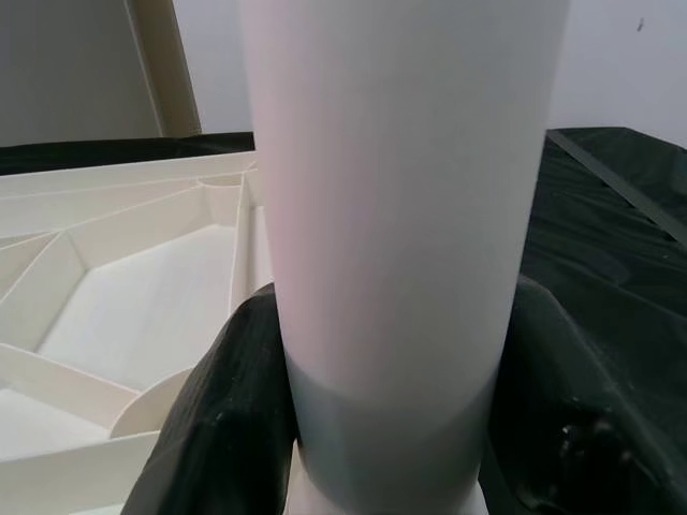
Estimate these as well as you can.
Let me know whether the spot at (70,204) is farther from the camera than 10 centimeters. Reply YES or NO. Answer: YES.
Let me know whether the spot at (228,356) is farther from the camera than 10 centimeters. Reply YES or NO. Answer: NO.
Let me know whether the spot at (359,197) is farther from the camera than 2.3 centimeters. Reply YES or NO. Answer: YES.
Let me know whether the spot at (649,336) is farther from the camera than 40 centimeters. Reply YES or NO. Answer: NO.
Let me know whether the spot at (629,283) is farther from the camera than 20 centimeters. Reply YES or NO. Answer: YES.
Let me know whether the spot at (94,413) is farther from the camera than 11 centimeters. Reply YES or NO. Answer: YES.
